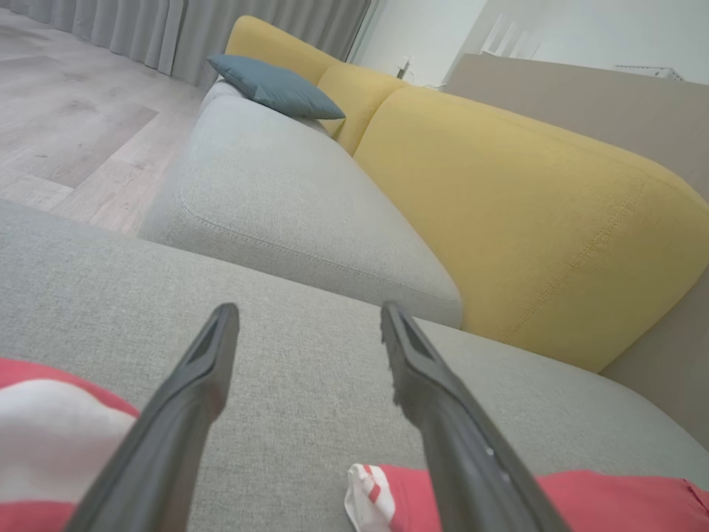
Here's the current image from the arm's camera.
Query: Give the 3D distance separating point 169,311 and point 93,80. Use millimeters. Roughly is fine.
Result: 2393 mm
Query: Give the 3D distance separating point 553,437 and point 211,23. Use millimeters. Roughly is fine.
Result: 3699 mm
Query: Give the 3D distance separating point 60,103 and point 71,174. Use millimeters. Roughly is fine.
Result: 704 mm
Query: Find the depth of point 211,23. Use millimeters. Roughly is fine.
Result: 2955 mm
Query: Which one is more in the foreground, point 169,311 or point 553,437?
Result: Point 169,311
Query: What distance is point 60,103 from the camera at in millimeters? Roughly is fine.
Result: 1388 mm
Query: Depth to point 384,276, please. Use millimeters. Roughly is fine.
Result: 589 mm
